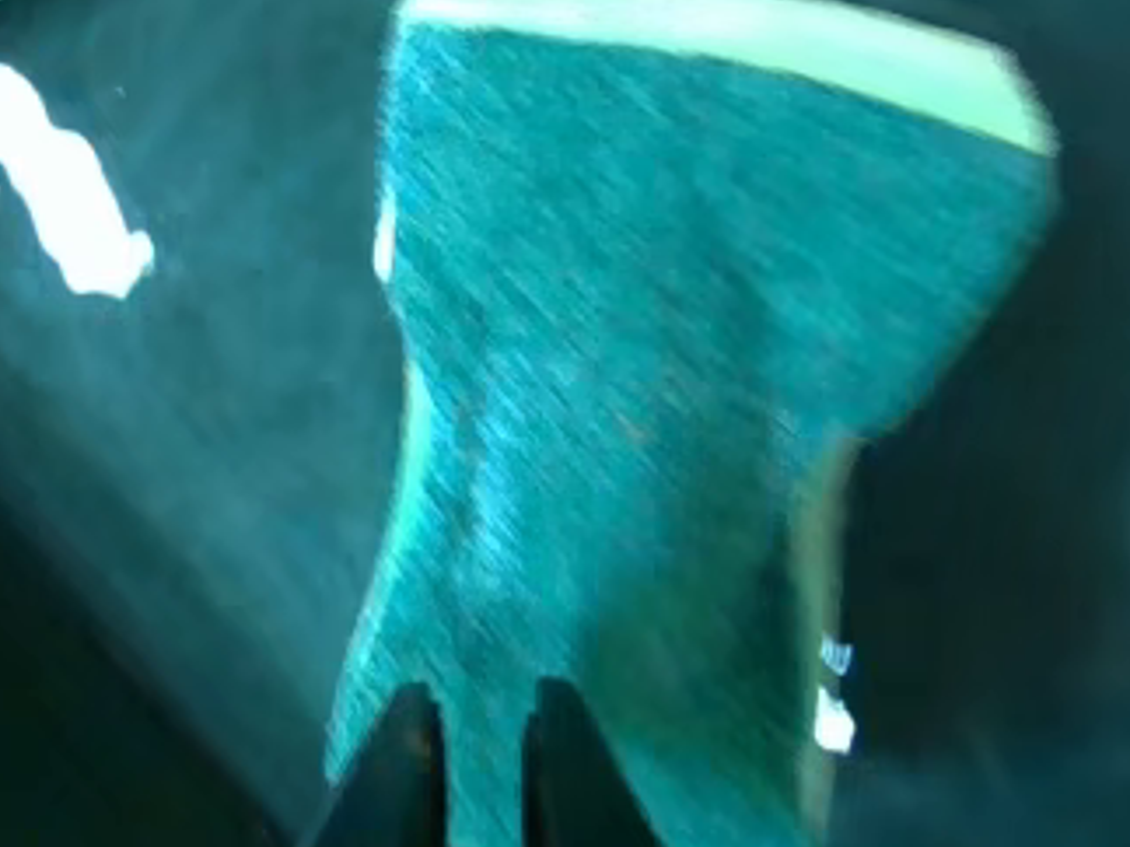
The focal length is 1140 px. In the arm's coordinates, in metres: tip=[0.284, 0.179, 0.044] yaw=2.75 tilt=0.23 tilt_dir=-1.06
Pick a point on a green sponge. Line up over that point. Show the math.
Green sponge: pixel (722, 169)
Going straight down, the gripper lands at: (513, 631)
Offset right in the picture ≈ 0.017 m
Offset up in the picture ≈ 0.046 m
Picture right, in the arm's axes = (cos(yaw), sin(yaw)) = (cos(2.75), sin(2.75)) = (-0.924, 0.382)
Picture up, in the arm's axes = (-sin(yaw), cos(yaw)) = (-0.382, -0.924)
Move = offset right × picture right + offset up × picture up = 0.017 × (-0.924, 0.382) + 0.046 × (-0.382, -0.924) = (-0.033, -0.036) m
New position = tip + move = (0.284, 0.179) + (-0.033, -0.036) = (0.251, 0.143) m
Length of the move = √((-0.033)² + (-0.036)²) = 0.049 m
Lined up before the move (within 0.02 m)? 0.049 ≥ 0.02, so no
